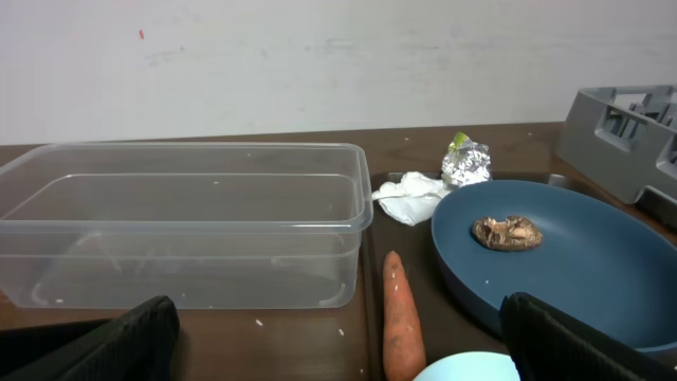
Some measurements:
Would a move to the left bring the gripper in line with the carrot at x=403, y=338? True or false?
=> False
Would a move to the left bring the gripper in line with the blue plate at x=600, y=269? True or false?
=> False
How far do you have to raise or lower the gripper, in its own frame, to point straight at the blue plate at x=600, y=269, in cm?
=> It's 13.3 cm down in the gripper's frame.
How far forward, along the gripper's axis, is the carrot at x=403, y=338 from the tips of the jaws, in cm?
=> That'd be 9.5 cm.
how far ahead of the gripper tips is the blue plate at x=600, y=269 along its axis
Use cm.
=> 18.3 cm more.
